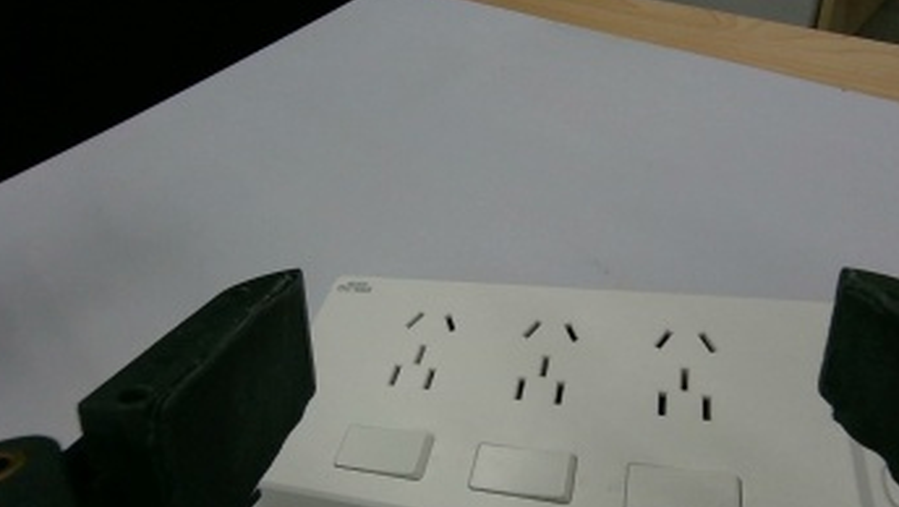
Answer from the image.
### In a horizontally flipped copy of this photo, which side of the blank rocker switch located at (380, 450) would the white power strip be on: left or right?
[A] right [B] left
[B]

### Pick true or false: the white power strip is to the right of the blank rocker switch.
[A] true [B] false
[A]

